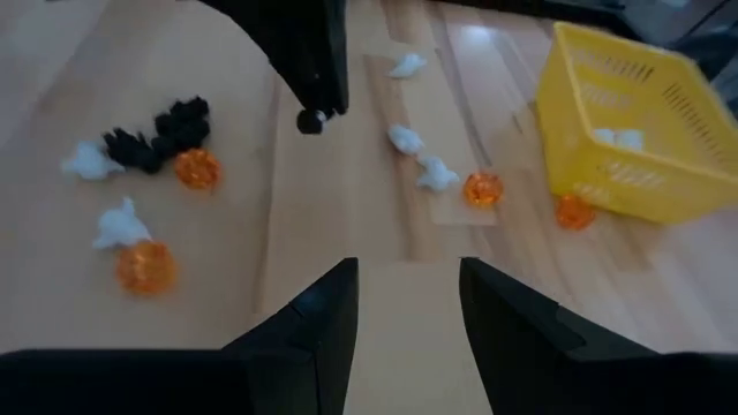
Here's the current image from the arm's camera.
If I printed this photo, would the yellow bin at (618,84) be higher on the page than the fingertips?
Yes.
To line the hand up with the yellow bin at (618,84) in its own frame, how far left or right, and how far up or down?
Right by 19.7 cm / up by 4.4 cm.
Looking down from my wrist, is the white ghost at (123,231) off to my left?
Yes.
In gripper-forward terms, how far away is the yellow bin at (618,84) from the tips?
23.7 cm.
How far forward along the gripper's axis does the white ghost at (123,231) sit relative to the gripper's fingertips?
5.8 cm.
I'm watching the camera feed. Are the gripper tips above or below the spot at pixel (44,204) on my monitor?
Below.
